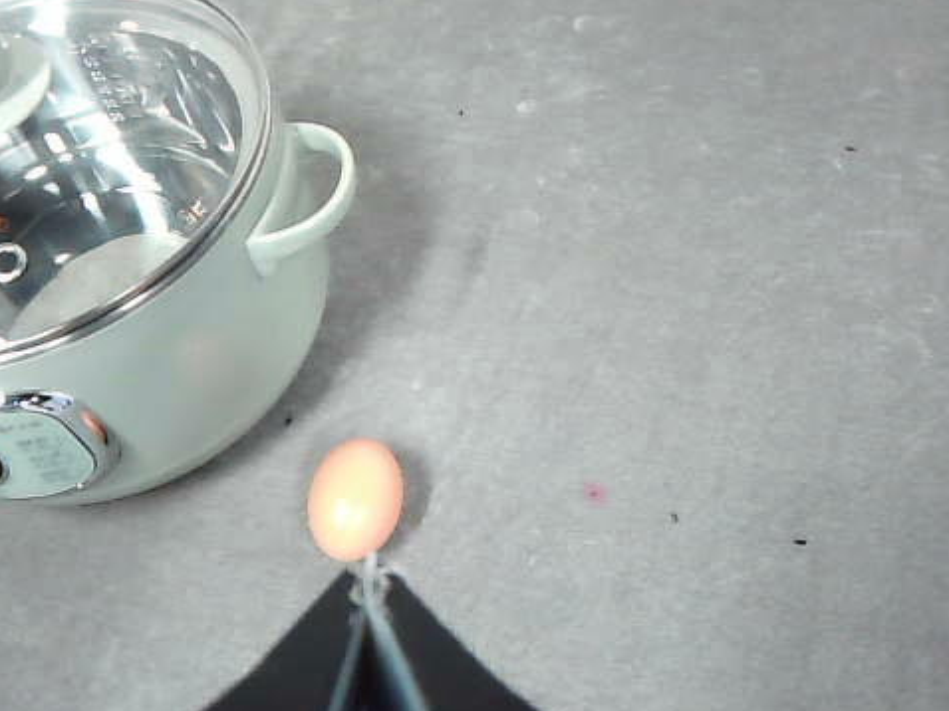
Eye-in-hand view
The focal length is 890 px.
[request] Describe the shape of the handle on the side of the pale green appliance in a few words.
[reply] A curved loop
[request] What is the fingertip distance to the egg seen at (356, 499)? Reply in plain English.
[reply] Looks like 10.3 inches.
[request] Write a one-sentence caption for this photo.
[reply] A gripper points at a brown egg beside a pale green electric pot with a glass lid.
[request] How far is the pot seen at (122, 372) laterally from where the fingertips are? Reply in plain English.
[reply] I'd say 4.0 inches to the left.
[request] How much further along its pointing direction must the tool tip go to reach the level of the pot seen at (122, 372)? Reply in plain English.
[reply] Still 8.9 inches.
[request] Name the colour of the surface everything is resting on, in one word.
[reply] Grey
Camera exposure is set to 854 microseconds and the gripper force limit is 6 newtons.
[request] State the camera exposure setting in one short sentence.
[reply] The camera exposure is set to 854 microseconds.
